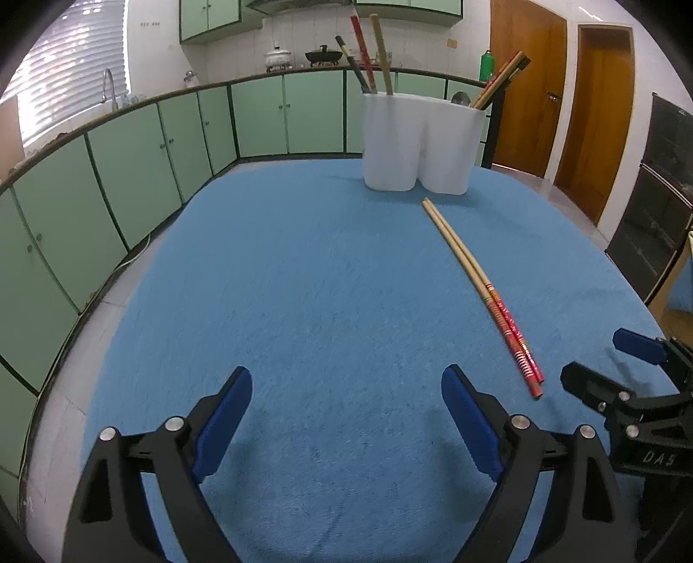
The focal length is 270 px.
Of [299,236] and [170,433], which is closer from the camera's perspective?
[170,433]

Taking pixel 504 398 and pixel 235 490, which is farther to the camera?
pixel 504 398

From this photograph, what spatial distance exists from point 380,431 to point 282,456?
0.051 m

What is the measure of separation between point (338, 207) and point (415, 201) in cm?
9.3

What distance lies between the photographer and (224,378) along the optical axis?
0.459ft

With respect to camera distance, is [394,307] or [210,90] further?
[210,90]

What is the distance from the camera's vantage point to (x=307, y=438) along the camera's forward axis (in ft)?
0.389

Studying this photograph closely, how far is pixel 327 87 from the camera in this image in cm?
149.6

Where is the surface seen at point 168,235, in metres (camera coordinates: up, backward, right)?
(0.069, -0.254, -0.208)

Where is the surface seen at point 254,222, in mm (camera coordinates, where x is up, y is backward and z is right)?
(75, -260, -96)

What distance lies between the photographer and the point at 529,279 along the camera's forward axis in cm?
20.1

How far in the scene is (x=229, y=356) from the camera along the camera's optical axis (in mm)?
151

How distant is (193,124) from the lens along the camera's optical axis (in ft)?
4.125

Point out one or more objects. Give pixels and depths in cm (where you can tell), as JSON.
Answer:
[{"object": "white two-cup utensil holder", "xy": [418, 143], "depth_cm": 26.7}, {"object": "blue tablecloth", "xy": [302, 282], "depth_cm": 19.7}, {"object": "dark cabinet", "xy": [650, 195]}]

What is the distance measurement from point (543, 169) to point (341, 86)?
2236mm

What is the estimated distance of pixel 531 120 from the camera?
1700 mm

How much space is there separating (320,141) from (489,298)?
2.070 m

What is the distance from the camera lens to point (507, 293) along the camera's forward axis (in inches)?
7.44
